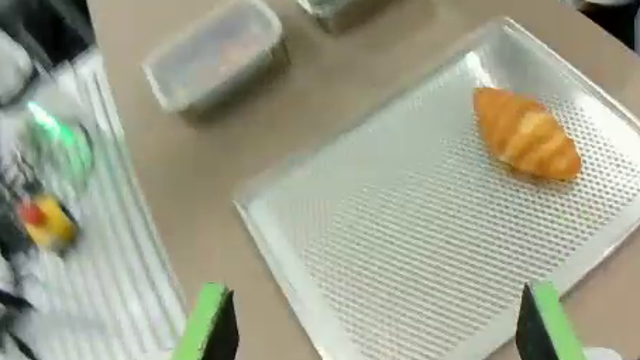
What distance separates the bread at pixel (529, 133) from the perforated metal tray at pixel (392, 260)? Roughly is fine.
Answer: About 0.19 meters.
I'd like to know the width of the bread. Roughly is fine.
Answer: About 0.07 meters.
